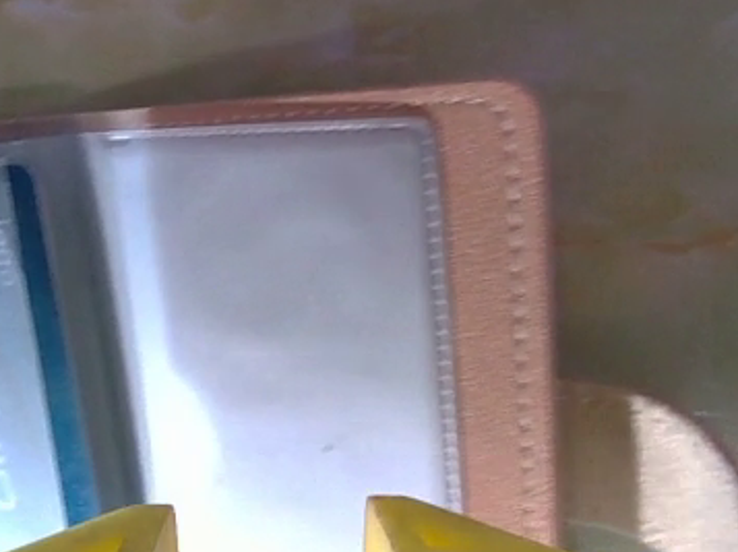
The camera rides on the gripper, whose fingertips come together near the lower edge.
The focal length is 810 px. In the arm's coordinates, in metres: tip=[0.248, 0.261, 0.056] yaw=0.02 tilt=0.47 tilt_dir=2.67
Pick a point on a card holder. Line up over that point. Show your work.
Card holder: at (257, 315)
Going straight down, the gripper lands at: (349, 432)
Gap right in the image ≈ -0.015 m
Gap up in the image ≈ 0.016 m
Image right, in the arm's axes = (cos(yaw), sin(yaw)) = (cos(0.02), sin(0.02)) = (1.000, 0.020)
Image up, in the arm's axes = (-sin(yaw), cos(yaw)) = (-0.020, 1.000)
Move = gap right × image right + gap up × image up = -0.015 × (1.000, 0.020) + 0.016 × (-0.020, 1.000) = (-0.015, 0.016) m
New position = tip + move = (0.248, 0.261) + (-0.015, 0.016) = (0.233, 0.277) m
Length of the move = √((-0.015)² + 0.016²) = 0.022 m
Lined up before the move (within 0.02 m)? 0.022 ≥ 0.02, so no
